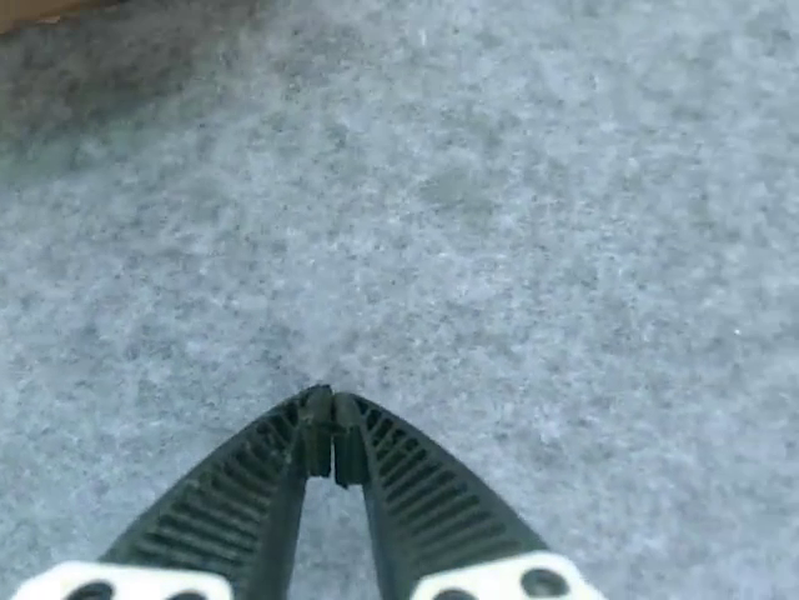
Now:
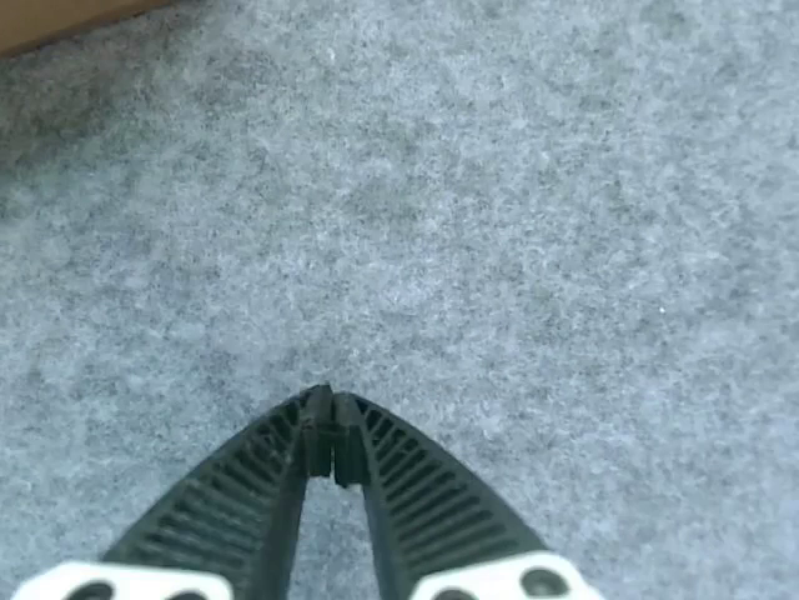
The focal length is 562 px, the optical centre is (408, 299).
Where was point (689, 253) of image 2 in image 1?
[772, 276]
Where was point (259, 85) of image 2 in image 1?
[343, 61]
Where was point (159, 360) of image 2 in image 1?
[217, 329]
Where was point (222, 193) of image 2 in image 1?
[296, 167]
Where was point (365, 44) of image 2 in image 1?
[456, 30]
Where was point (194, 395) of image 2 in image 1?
[249, 367]
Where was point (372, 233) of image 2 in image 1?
[446, 223]
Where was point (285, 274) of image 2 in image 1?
[353, 255]
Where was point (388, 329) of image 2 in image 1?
[453, 321]
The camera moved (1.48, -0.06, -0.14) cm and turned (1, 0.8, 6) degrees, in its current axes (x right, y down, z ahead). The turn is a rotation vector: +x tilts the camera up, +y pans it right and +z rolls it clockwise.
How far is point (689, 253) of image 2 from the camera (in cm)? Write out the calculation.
Match in image 1: (772, 276)
Lens distortion: small
With the camera's turn undone = (772, 276) rotated by (-1, -0.8, -6) degrees = (757, 249)
Parallax in x = 757 - 689 = 68 px
Pixels from centre = 757 - 408 = 349 px
Depth = (focal length * move right - pixels from centre * move ahead) / parallax = (562 * 1.48 - 349 * (-0.14)) / 68 = (831.76 - (-48.86)) / 68 = 880.62 / 68 = 13.0 cm
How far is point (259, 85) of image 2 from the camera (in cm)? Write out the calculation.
Match in image 1: (343, 61)
Lens distortion: small
With the camera's turn undone = (343, 61) rotated by (-1, -0.8, -6) degrees = (312, 80)
Parallax in x = 312 - 259 = 53 px
Pixels from centre = 312 - 408 = -96 px
Depth = (focal length * move right - pixels from centre * move ahead) / parallax = (562 * 1.48 - (-96) * (-0.14)) / 53 = (831.76 - 13.44) / 53 = 818.32 / 53 = 15.4 cm
